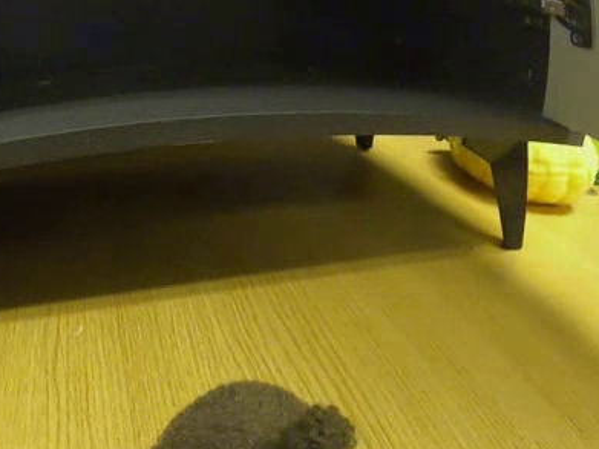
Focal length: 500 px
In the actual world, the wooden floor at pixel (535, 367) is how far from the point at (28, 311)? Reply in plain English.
They're about 30.7 centimetres apart.

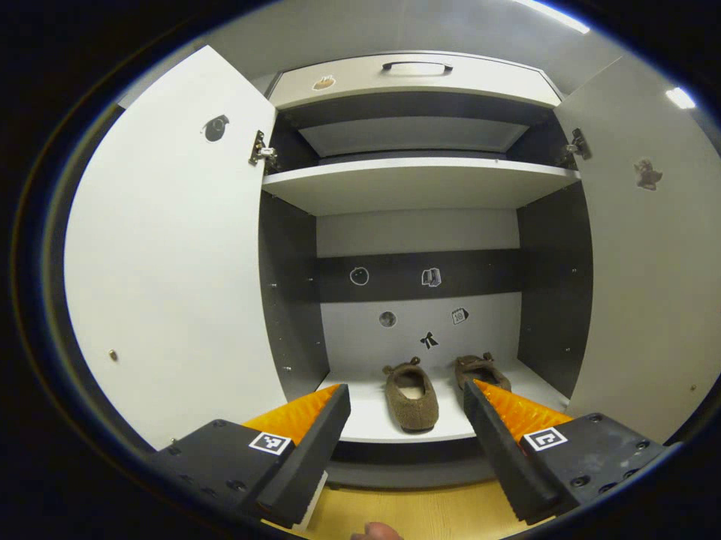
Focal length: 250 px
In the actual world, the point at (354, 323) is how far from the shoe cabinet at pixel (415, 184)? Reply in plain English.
They're about 38.6 centimetres apart.

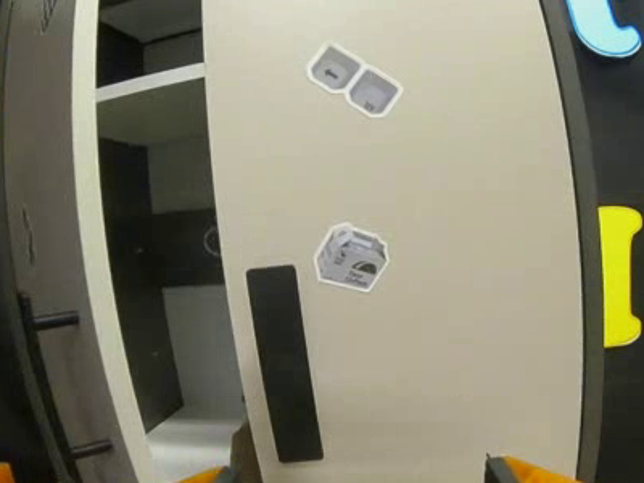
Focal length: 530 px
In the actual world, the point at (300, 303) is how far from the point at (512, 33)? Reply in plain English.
They're about 27.8 centimetres apart.

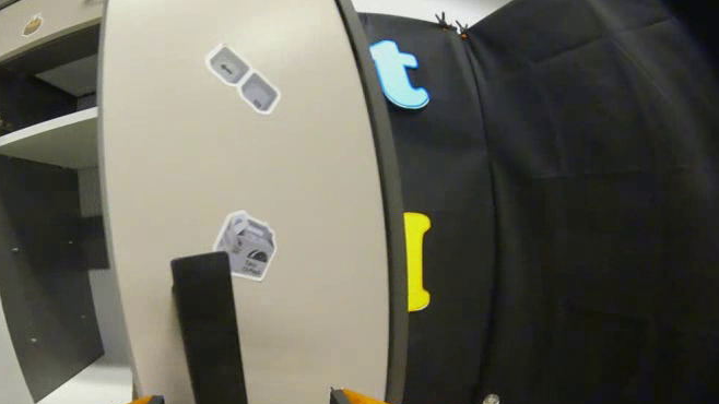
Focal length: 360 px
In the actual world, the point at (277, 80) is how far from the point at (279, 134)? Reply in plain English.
They're about 6.0 centimetres apart.

